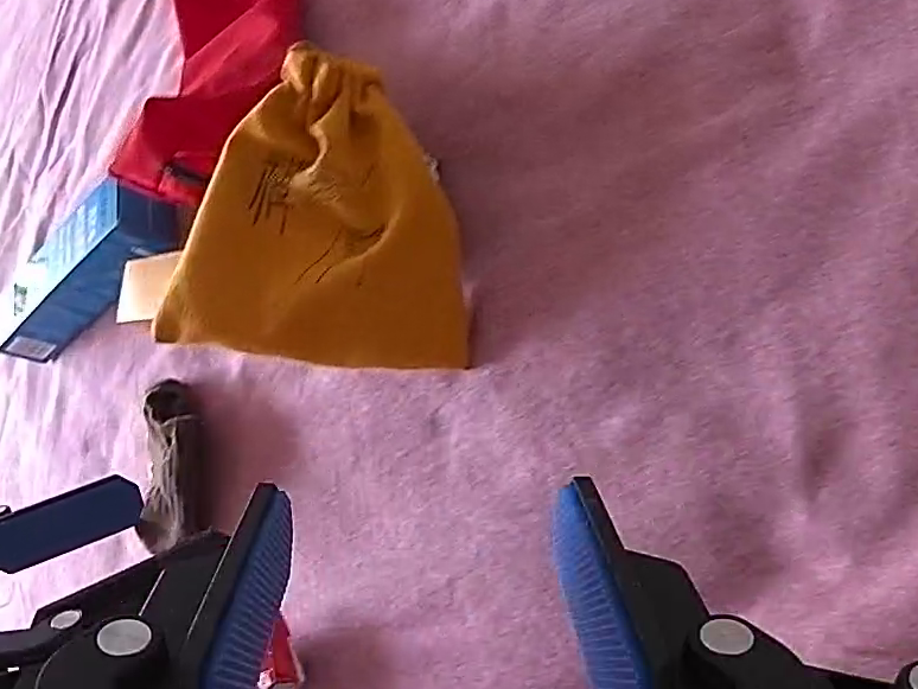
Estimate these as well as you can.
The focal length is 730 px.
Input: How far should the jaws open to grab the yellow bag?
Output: About 10.6 cm.
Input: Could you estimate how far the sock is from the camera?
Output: About 35.0 cm.
